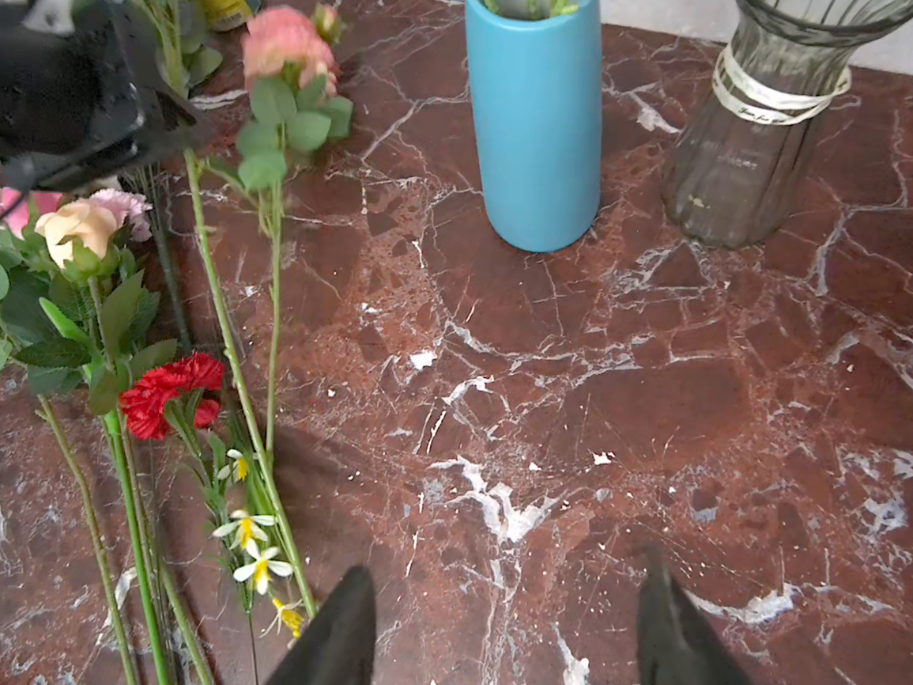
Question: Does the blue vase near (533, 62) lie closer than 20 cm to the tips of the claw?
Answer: No

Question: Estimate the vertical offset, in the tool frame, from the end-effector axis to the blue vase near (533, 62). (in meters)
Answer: up 0.060

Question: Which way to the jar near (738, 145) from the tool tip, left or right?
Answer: right

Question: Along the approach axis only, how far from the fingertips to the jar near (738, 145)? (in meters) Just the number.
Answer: 0.288

